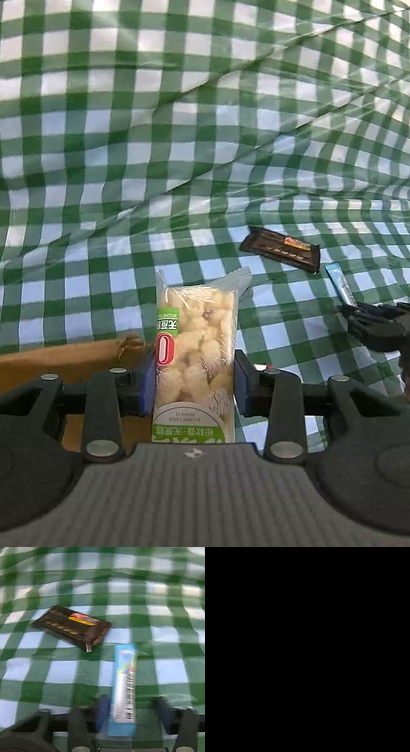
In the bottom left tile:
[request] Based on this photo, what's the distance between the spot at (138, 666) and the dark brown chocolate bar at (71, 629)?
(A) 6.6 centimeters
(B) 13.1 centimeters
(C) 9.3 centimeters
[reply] (C) 9.3 centimeters
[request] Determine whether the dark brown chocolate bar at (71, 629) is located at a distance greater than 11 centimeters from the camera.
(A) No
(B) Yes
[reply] (B) Yes
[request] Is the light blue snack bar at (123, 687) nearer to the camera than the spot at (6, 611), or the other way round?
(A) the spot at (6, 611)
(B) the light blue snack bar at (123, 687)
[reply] (B) the light blue snack bar at (123, 687)
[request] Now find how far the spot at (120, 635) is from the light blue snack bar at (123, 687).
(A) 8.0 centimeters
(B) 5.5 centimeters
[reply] (A) 8.0 centimeters
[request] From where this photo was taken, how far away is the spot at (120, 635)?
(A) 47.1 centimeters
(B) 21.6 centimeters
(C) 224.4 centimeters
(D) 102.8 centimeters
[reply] (B) 21.6 centimeters
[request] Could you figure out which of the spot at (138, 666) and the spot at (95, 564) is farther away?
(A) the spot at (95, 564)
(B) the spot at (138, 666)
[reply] (A) the spot at (95, 564)
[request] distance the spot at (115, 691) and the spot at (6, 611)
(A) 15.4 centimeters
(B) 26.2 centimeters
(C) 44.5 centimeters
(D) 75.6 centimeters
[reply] (B) 26.2 centimeters
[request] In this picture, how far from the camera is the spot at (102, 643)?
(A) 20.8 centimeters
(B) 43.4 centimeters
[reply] (A) 20.8 centimeters
